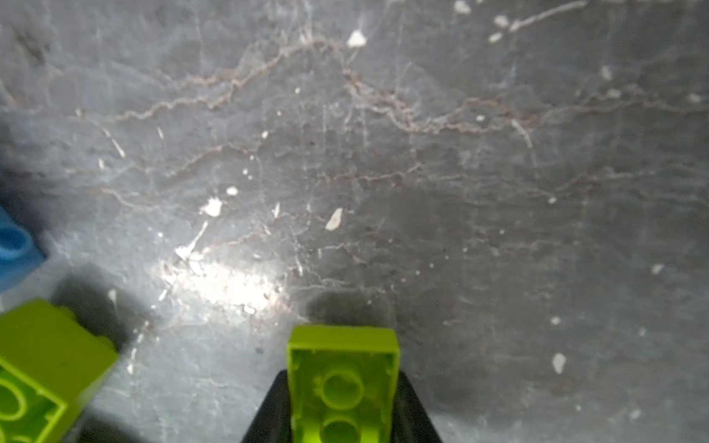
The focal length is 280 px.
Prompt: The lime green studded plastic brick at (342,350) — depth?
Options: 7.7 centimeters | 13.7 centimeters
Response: 7.7 centimeters

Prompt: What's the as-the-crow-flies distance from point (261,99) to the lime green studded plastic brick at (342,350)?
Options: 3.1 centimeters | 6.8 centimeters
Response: 6.8 centimeters

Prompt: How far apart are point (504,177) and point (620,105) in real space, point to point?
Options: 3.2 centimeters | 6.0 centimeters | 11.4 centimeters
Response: 3.2 centimeters

